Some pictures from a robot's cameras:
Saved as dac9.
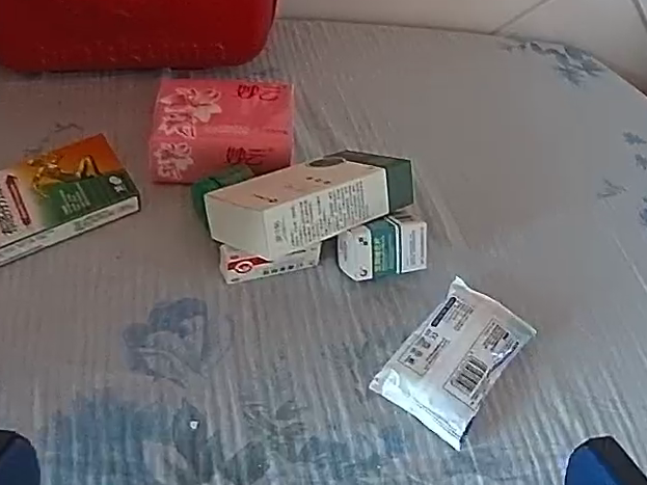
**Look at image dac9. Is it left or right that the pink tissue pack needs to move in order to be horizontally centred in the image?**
right

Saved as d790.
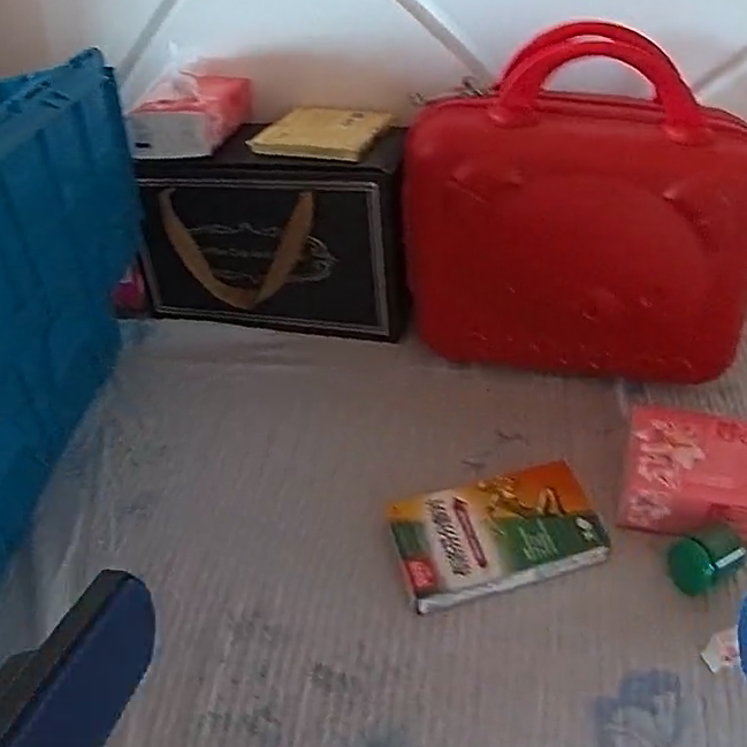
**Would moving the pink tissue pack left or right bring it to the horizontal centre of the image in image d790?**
left

